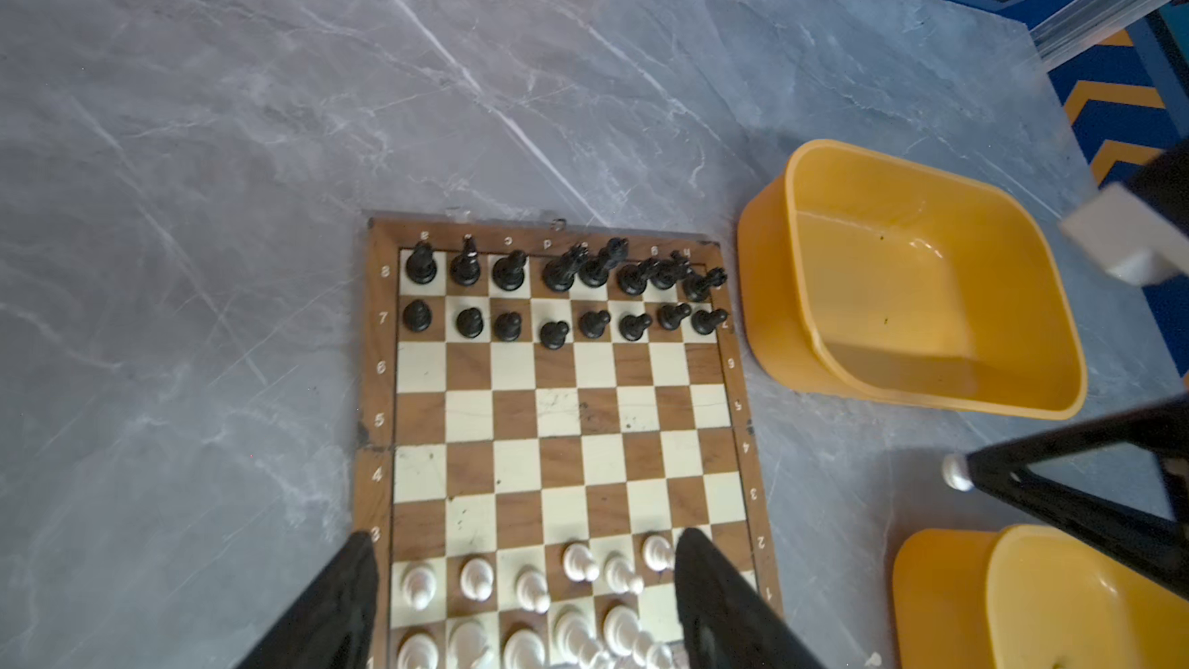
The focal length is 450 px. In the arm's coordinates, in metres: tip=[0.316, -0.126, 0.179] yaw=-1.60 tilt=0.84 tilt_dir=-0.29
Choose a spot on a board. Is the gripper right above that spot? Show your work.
Board: pixel (525, 447)
Going straight down, the gripper lands at: (443, 504)
Gap right in the picture ≈ 0.042 m
Gap up in the picture ≈ 0.026 m
Picture right, in the arm's axes = (cos(yaw), sin(yaw)) = (cos(-1.60), sin(-1.60)) = (-0.029, -1.000)
Picture up, in the arm's axes = (-sin(yaw), cos(yaw)) = (1.000, -0.029)
Move = gap right * picture right + gap up * picture up = 0.042 * (-0.029, -1.000) + 0.026 * (1.000, -0.029) = (0.025, -0.043) m
Goal = tip + move = (0.316, -0.126) + (0.025, -0.043) = (0.341, -0.169) m
Length of the move = sqrt(0.025^2 + (-0.043)^2) = 0.050 m
Lined up (within 0.02 m)? 0.050 >= 0.02, so no
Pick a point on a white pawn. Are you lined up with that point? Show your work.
White pawn: pixel (578, 559)
Going straight down, the gripper lands at: (443, 504)
Gap right in the picture ≈ 0.069 m
Gap up in the picture ≈ -0.026 m
Picture right, in the arm's axes = (cos(yaw), sin(yaw)) = (cos(-1.60), sin(-1.60)) = (-0.029, -1.000)
Picture up, in the arm's axes = (-sin(yaw), cos(yaw)) = (1.000, -0.029)
Move = gap right * picture right + gap up * picture up = 0.069 * (-0.029, -1.000) + (-0.026) * (1.000, -0.029) = (-0.028, -0.068) m
Goal = tip + move = (0.316, -0.126) + (-0.028, -0.068) = (0.288, -0.194) m
Length of the move = sqrt((-0.028)^2 + (-0.068)^2) = 0.074 m
Lined up (within 0.02 m)? 0.074 >= 0.02, so no
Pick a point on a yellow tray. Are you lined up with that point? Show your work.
Yellow tray: pixel (906, 295)
Going straight down, the gripper lands at: (443, 504)
Gap right in the picture ≈ 0.375 m
Gap up in the picture ≈ 0.141 m
Picture right, in the arm's axes = (cos(yaw), sin(yaw)) = (cos(-1.60), sin(-1.60)) = (-0.029, -1.000)
Picture up, in the arm's axes = (-sin(yaw), cos(yaw)) = (1.000, -0.029)
Move = gap right * picture right + gap up * picture up = 0.375 * (-0.029, -1.000) + 0.141 * (1.000, -0.029) = (0.130, -0.379) m
Goal = tip + move = (0.316, -0.126) + (0.130, -0.379) = (0.446, -0.505) m
Length of the move = sqrt(0.130^2 + (-0.379)^2) = 0.401 m
Lined up (within 0.02 m)? 0.401 >= 0.02, so no
